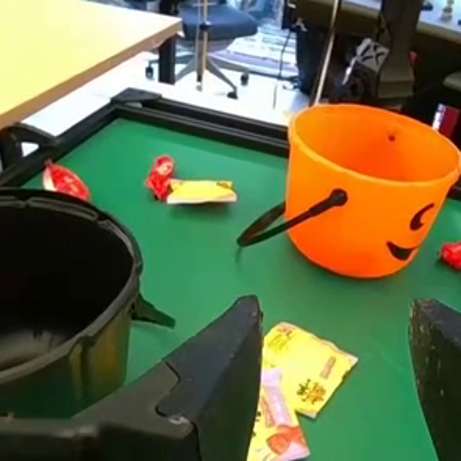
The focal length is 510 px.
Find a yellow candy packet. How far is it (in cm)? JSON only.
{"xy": [278, 447], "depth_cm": 36.4}
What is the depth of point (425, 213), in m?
0.478
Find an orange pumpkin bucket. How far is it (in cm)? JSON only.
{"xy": [372, 161], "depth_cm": 60.1}
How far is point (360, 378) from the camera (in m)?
0.430
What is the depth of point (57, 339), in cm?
40.4
